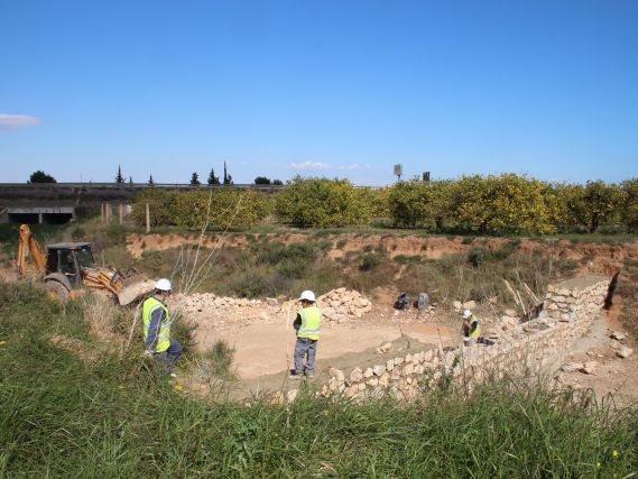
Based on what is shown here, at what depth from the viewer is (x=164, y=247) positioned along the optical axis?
27.1 m

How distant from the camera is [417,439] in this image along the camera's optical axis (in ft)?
13.3

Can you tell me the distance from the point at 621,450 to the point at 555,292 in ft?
37.5

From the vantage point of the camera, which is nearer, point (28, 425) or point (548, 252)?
point (28, 425)

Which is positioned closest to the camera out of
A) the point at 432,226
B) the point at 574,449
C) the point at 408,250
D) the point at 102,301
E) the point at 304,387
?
the point at 574,449

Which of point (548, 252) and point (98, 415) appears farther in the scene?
point (548, 252)

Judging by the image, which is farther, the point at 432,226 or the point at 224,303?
the point at 432,226

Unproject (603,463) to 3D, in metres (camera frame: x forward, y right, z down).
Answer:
(3.83, 1.98, 1.56)

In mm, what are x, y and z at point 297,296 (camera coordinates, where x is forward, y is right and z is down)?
(20548, -807, 2160)

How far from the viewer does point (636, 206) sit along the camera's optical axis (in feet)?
70.3

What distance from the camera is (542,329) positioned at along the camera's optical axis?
12.1 metres

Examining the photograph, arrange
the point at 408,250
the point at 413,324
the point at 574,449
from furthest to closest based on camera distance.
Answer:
the point at 408,250
the point at 413,324
the point at 574,449

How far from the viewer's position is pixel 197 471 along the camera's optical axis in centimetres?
352

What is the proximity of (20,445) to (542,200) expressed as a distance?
70.4 ft

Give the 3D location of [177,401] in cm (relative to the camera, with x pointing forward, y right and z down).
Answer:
(448, -117, 134)

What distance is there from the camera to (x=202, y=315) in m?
17.4

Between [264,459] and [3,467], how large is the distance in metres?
1.63

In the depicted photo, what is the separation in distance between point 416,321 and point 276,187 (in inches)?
1293

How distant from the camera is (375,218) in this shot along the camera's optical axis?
110 feet

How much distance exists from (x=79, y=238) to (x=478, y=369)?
25.4m

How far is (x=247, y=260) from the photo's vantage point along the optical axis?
24.4m

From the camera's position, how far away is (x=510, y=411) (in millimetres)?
4318

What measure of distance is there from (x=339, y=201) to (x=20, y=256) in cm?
1623
